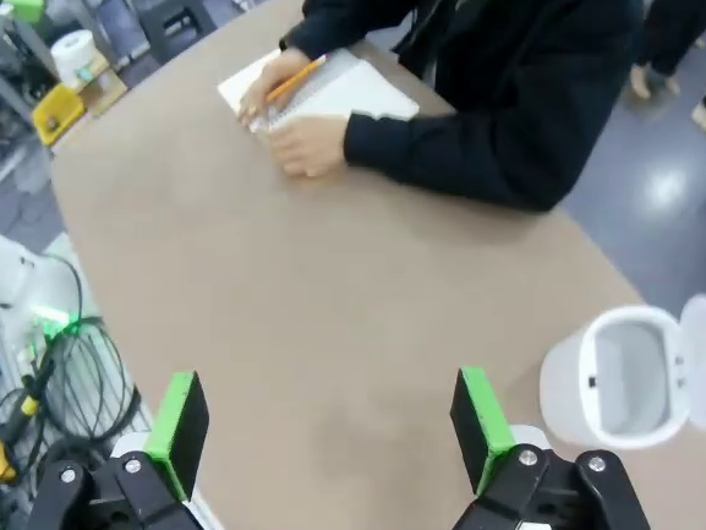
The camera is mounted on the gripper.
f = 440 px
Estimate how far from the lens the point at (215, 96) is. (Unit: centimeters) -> The camera is 69.2 cm from the point at (215, 96).
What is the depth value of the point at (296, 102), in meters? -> Around 0.662 m.
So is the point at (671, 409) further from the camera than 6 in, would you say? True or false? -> True
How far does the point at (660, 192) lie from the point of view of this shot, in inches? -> Depth: 57.5 in.
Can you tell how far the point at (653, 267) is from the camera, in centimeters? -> It's about 136.7 cm away.
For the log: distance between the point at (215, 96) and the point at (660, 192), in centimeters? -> Just about 164.3 cm.
